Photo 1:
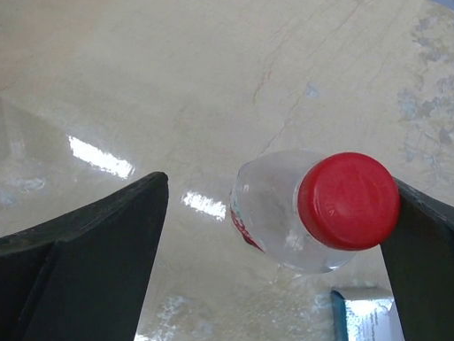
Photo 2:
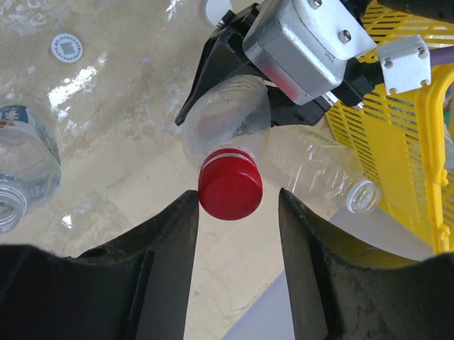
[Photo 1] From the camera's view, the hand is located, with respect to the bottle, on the left.
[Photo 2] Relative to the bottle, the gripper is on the right.
